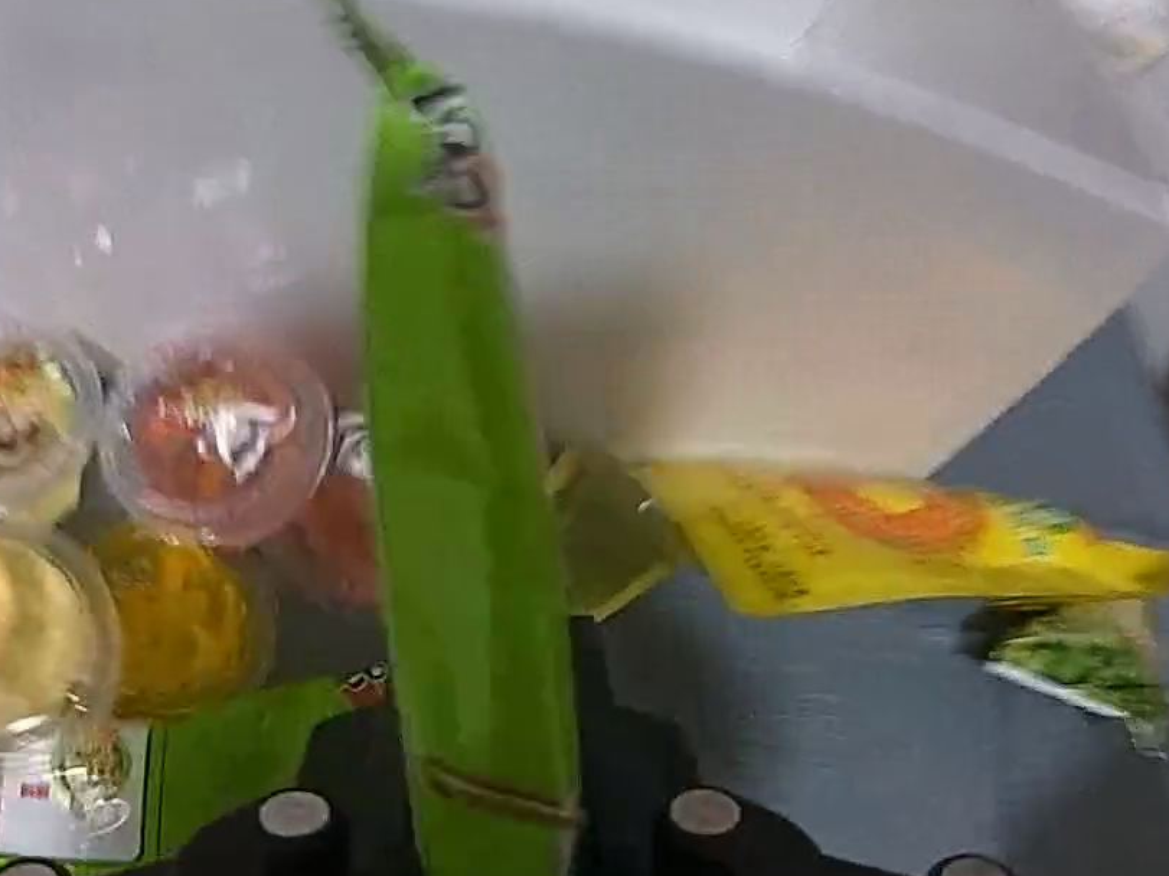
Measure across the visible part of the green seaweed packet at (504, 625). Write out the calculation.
True size ≈ 1.6 cm
Edge pixels: (387, 638), (569, 618)
Size in pixels = sqrt((569 - 387)^2 + (638 - 618)^2) = 183 px
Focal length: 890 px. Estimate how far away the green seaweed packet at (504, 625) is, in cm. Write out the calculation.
Depth = focal length * true size / size in pixels = 890 * 1.6 / 183 = 7.8 cm
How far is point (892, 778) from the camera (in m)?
0.180
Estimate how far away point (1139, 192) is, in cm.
11.9
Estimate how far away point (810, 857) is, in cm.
7.2
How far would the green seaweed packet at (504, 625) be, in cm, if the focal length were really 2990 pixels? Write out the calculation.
Depth = focal length * true size / size in pixels = 2990 * 1.6 / 183 = 26.1 cm
